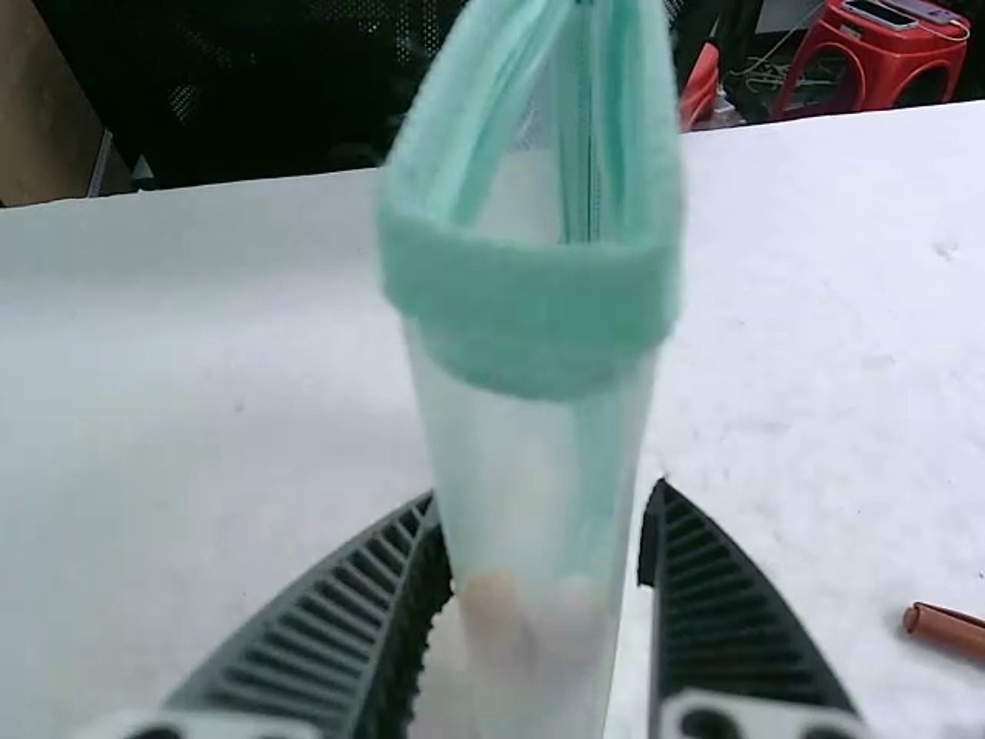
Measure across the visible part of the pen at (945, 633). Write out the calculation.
Actual size ≈ 1.5 cm
Opposite edges: (941, 647), (953, 609)
Apparent size = √((953 − 941)² + (647 − 609)²) = 40 px
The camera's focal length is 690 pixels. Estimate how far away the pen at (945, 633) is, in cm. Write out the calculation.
Distance from the camera = focal length × actual size / apparent size = 690 × 1.5 / 40 = 25.9 cm
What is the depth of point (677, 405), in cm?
34.9
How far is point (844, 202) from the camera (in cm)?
47.5
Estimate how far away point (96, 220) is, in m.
0.454
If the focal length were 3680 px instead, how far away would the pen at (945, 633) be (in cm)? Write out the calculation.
Distance from the camera = focal length × actual size / apparent size = 3680 × 1.5 / 40 = 138.0 cm
